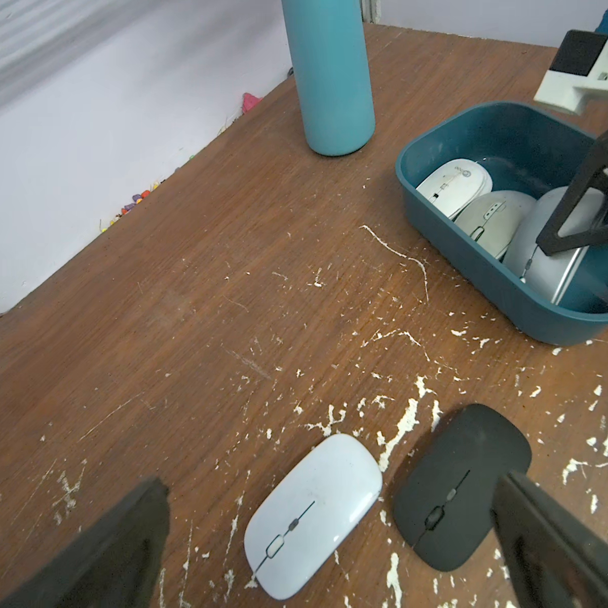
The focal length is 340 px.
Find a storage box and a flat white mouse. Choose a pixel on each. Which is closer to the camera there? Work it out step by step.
Storage box: pixel (518, 315), depth ≈ 28.2 cm
Flat white mouse: pixel (313, 513), depth ≈ 24.1 cm
Comparison: 24.1 < 28.2
Closer: flat white mouse
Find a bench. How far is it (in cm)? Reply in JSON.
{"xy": [202, 294], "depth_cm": 39.4}
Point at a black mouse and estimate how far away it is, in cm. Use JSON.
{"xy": [460, 479], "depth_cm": 23.5}
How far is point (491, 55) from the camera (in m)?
0.533
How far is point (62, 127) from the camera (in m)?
0.439
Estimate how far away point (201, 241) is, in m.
0.440
